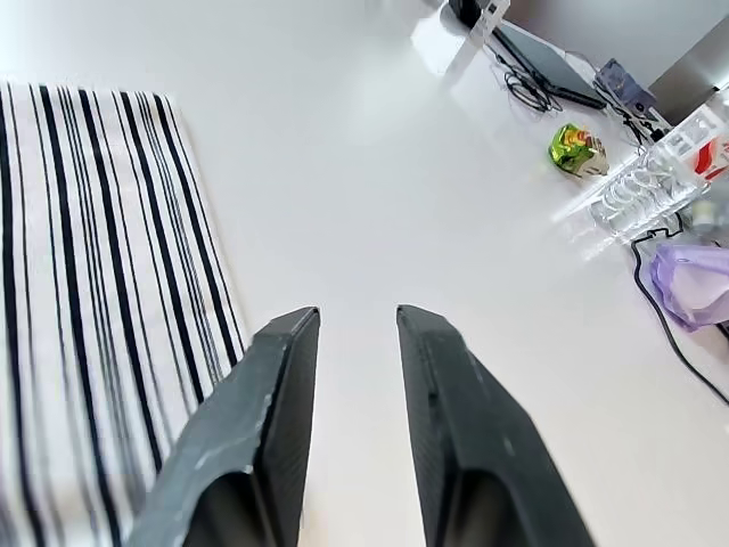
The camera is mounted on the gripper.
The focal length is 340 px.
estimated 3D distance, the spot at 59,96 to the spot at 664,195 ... 57.6 cm.
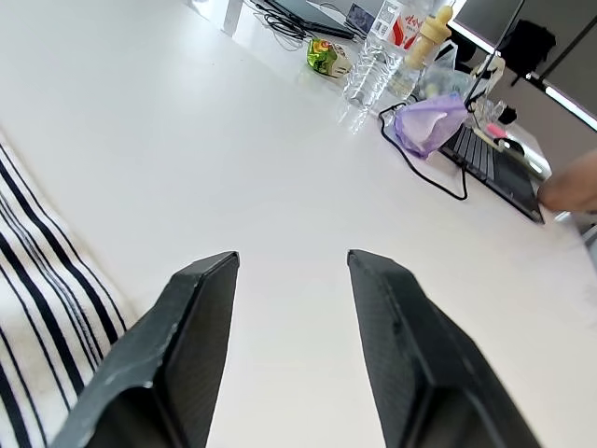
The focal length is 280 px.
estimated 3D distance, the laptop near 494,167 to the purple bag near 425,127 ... 25.6 cm.
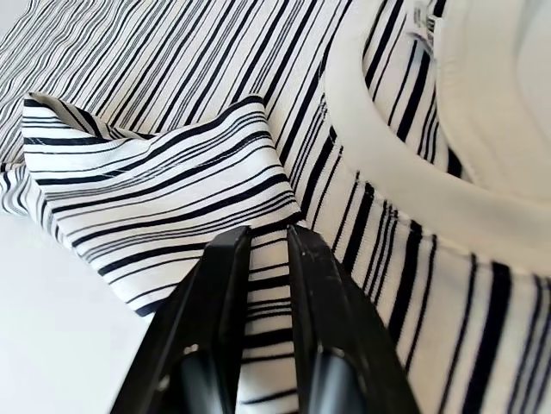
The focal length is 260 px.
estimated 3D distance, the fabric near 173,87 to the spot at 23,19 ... 32.6 cm.
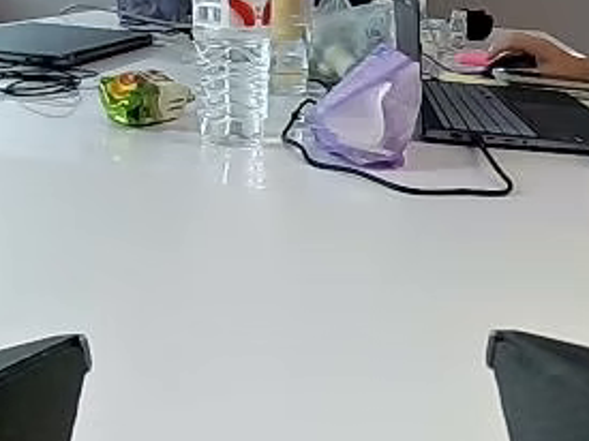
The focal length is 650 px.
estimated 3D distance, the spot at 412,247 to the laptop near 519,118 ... 44.4 cm.
